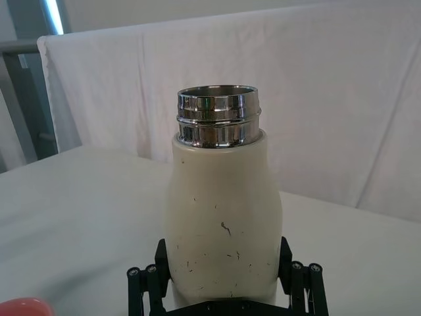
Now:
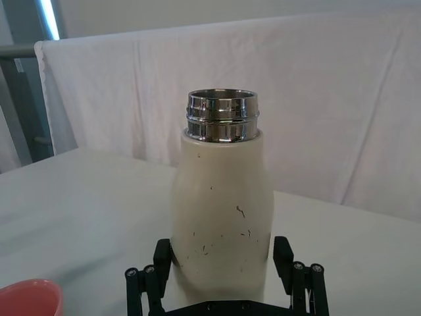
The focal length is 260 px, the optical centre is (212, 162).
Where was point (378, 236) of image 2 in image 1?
[399, 244]
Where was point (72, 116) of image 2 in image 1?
[75, 112]
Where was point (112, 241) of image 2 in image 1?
[113, 247]
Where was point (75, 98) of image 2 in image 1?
[79, 94]
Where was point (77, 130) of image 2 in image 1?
[81, 127]
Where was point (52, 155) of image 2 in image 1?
[56, 152]
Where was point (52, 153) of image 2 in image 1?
[56, 150]
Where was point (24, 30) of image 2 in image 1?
[27, 25]
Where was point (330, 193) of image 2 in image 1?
[344, 195]
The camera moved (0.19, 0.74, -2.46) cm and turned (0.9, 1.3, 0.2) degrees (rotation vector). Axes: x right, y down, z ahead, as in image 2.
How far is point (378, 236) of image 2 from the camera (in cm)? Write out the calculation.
Match in image 1: (399, 244)
Lens distortion: small
Corrected for the turn = (399, 244) rotated by (-0.9, -1.3, -0.2) degrees = (391, 247)
Disparity in x = 391 − 378 = 13 px
Pixels from centre = 391 − 212 = 179 px
Depth = (focal length × move right − pixels from centre × move ahead) / disparity = (260 × 0.19 − 179 × (-2.46)) / 13 = (49.4 − (-440.34)) / 13 = 489.74 / 13 = 37.7 cm
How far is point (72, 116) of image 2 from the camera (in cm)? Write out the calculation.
Match in image 1: (75, 112)
Lens distortion: small
Corrected for the turn = (75, 112) rotated by (-0.9, -1.3, -0.2) degrees = (68, 116)
Disparity in x = 68 − 72 = -4 px, too small to triangulate
Estimated depth ≈ 85.8 cm
